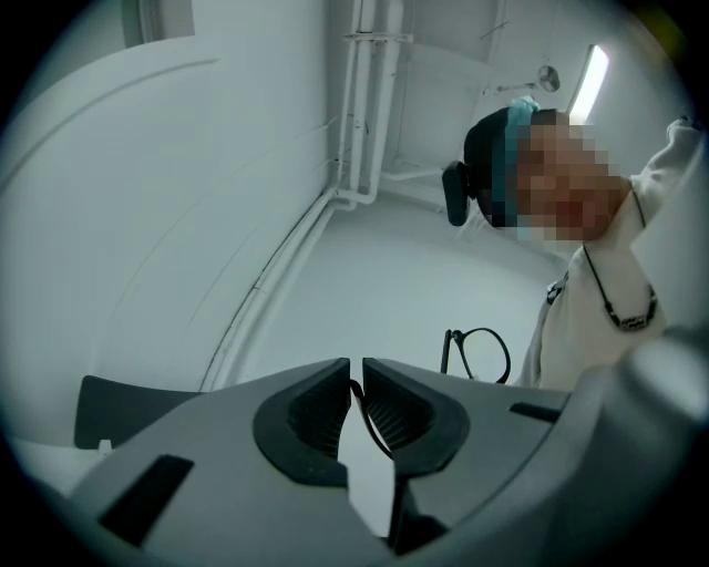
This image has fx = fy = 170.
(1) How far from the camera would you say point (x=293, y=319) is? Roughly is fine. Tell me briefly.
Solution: 1141 millimetres from the camera.
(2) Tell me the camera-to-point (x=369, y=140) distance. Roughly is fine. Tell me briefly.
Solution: It's 1244 millimetres away.
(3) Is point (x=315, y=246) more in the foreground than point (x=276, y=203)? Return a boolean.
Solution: false
